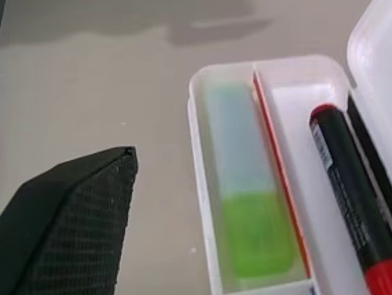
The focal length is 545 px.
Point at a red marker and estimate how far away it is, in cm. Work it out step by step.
Location: (363, 223)
Endpoints: (352, 235), (386, 222)
Span in the image = sqrt((386 - 352)^2 + (235 - 222)^2) = 36 px
Physical span ≈ 1.6 cm
Depth = focal length * physical span / span in the image = 545 * 1.6 / 36 = 24.2 cm
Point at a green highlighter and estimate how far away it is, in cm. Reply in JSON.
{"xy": [252, 210], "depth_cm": 23.9}
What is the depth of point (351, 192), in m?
0.244
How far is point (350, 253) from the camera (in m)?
0.244
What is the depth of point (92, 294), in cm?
7.7
